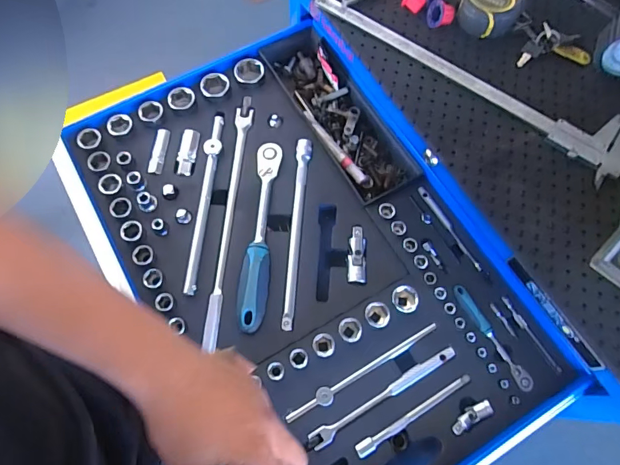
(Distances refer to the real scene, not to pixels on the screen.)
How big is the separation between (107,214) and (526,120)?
503mm

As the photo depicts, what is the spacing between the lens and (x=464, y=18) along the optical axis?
0.52 meters

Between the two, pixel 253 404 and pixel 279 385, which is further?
pixel 279 385

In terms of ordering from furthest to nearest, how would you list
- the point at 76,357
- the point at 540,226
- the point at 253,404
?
the point at 540,226 → the point at 253,404 → the point at 76,357

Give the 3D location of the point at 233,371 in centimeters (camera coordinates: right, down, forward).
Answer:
(-6.2, 11.2, 33.9)

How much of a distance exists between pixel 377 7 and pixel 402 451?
1.733 feet

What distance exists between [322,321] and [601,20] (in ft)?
1.62

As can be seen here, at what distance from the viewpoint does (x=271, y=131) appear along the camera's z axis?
573 millimetres

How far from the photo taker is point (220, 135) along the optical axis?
57.0 cm

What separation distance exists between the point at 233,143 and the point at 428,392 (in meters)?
0.39

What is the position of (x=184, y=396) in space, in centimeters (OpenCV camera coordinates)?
(-8.8, 11.4, 29.3)

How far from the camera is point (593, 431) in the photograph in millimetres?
1253

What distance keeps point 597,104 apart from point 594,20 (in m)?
0.12

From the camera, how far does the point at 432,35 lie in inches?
20.83

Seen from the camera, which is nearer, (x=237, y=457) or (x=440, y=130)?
(x=237, y=457)

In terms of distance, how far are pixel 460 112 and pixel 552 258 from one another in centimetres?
18.9

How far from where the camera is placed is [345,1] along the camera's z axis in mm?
537

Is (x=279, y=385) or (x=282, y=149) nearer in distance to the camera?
(x=279, y=385)

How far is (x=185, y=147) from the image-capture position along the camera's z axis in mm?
559

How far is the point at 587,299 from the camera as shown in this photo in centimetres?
41.5

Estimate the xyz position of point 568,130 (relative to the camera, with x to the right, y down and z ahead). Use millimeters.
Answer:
(287, -113, 475)

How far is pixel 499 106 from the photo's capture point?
1.607 feet

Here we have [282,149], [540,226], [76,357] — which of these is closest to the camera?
[76,357]
